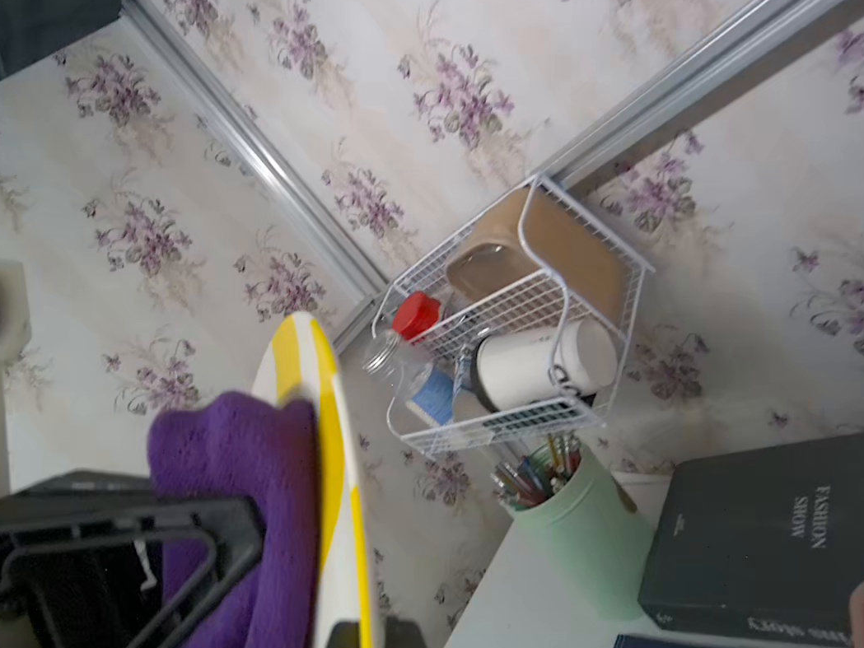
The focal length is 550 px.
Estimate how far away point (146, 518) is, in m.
0.150
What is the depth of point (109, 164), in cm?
77.2
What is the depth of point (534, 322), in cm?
57.2
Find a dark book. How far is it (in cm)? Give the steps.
Pixel: (791, 520)
Endpoints: (815, 440), (848, 645)
Span in the image = sqrt((848 - 815)^2 + (645 - 440)^2) = 208 px
True span: about 17.1 cm
Distance from the camera = focal length * true span / span in the image = 550 * 17.1 / 208 = 45.2 cm
